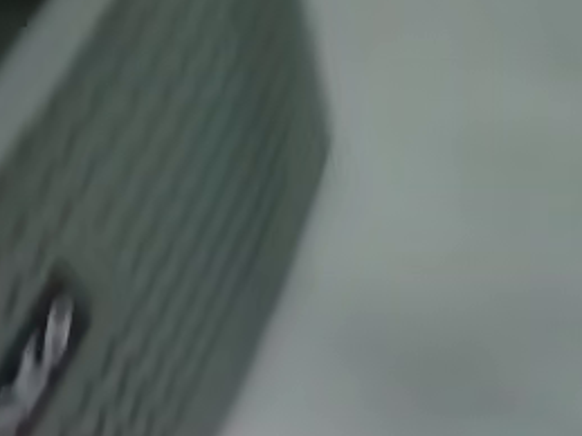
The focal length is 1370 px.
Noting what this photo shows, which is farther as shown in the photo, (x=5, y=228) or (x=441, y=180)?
(x=441, y=180)

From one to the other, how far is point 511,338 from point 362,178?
2.78 inches

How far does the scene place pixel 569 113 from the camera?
1.321 ft

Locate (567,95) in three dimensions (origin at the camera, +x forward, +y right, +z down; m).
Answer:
(0.407, 0.083, -0.037)

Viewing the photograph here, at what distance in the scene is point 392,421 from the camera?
352 millimetres

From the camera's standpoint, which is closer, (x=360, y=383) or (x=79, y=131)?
(x=79, y=131)

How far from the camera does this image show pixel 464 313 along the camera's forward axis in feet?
1.206

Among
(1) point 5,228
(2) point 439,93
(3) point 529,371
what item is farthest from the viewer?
(2) point 439,93

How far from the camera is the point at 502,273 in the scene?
0.373m

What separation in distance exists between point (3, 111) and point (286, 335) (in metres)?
0.163

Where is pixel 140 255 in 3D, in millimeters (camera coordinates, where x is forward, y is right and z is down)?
(286, -31, 8)

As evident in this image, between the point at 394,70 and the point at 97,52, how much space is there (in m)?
0.183

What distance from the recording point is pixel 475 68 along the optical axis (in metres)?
0.420

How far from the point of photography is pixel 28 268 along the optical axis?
25.0 cm

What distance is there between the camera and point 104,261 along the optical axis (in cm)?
27.3

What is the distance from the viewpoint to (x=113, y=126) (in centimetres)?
26.7

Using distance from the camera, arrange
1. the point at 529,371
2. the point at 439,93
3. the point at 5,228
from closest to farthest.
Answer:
1. the point at 5,228
2. the point at 529,371
3. the point at 439,93

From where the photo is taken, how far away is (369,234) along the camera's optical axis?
1.275 feet

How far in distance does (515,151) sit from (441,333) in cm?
6.5

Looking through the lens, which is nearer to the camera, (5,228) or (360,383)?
(5,228)

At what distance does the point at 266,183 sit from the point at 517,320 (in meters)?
0.078

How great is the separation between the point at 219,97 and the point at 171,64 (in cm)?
2.7

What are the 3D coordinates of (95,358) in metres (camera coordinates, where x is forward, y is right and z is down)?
(0.278, -0.039, 0.028)
